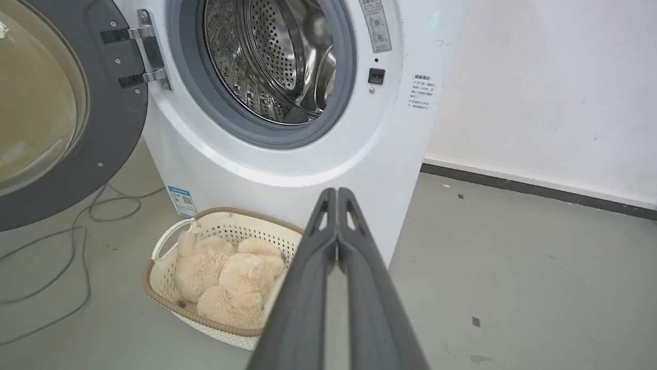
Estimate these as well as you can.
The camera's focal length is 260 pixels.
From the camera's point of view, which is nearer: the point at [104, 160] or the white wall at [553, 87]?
The point at [104, 160].
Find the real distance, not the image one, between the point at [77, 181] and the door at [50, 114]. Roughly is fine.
16 centimeters.
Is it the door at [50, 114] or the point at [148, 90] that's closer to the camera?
The door at [50, 114].
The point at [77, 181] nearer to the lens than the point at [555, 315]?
Yes.
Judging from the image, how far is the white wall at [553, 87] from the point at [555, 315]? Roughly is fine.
61 centimeters.
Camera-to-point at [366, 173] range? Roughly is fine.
47 centimeters.
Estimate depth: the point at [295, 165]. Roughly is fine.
54 centimeters.
